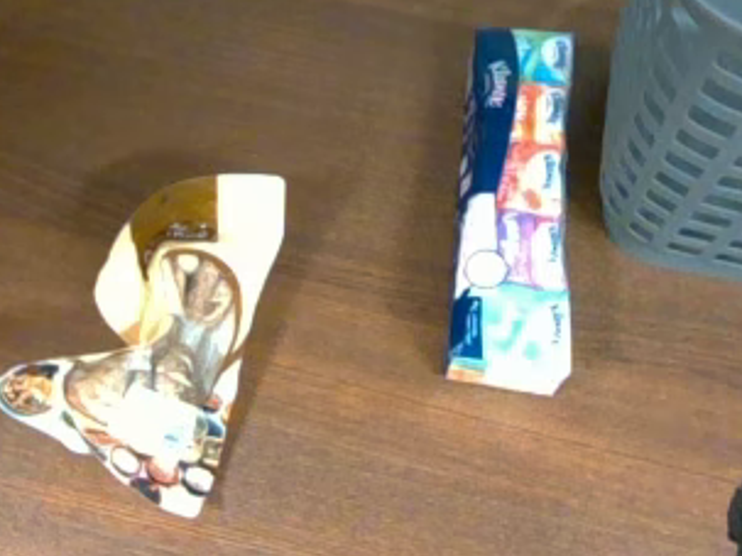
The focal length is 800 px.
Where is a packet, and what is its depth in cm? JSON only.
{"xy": [131, 405], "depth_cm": 47.6}
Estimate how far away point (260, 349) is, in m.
0.537
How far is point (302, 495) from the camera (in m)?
0.491
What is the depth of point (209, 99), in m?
0.642
